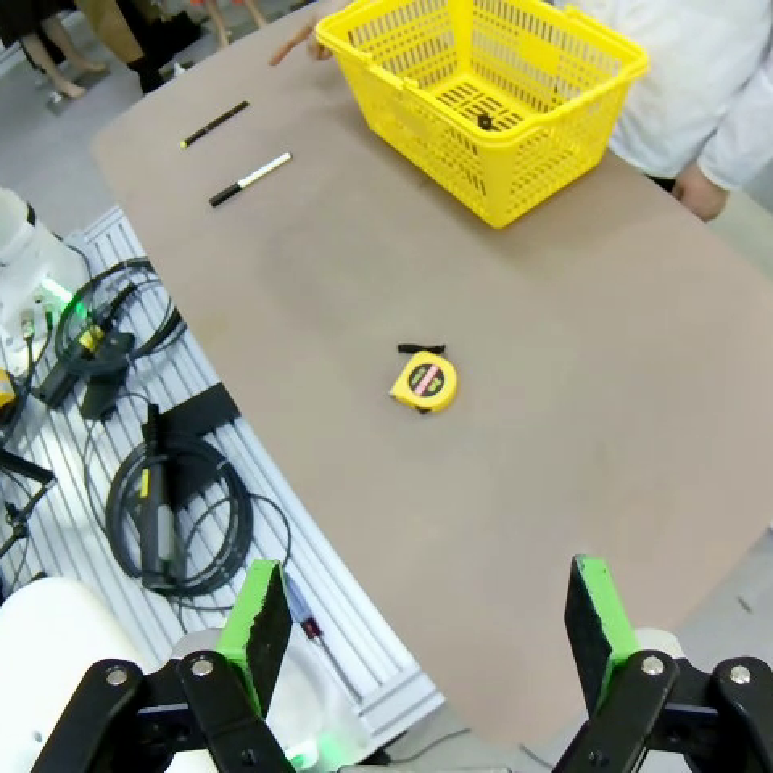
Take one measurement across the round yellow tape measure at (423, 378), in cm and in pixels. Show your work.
Actual size ≈ 7.1 cm
Endpoints: (423, 347), (423, 411)
Size in the image = 411 - 347 = 64 px
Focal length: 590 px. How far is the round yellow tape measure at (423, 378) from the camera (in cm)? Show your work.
Depth = focal length · actual size / size in the image = 590 · 7.1 / 64 = 65.5 cm
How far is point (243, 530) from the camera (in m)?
0.756
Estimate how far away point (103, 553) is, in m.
0.837
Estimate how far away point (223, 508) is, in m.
0.810
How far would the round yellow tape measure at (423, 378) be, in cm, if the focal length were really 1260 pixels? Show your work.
Depth = focal length · actual size / size in the image = 1260 · 7.1 / 64 = 139.8 cm
